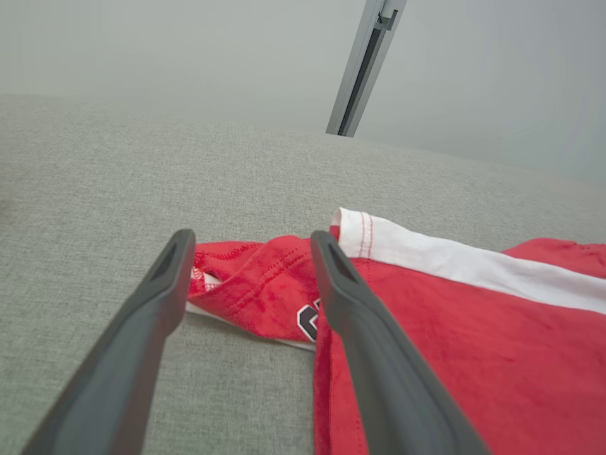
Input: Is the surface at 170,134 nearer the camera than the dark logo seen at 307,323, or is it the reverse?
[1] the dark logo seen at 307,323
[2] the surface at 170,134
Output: 1
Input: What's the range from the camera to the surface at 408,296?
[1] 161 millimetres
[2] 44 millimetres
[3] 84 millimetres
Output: 1
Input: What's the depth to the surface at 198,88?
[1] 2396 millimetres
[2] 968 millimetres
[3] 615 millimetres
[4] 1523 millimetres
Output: 3
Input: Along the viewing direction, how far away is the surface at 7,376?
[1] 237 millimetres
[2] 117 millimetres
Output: 2
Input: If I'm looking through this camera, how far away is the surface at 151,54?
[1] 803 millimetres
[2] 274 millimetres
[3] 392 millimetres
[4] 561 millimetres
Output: 4
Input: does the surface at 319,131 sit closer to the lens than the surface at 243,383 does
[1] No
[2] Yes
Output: 1
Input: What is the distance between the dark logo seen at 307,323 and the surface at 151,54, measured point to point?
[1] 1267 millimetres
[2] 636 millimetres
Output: 2
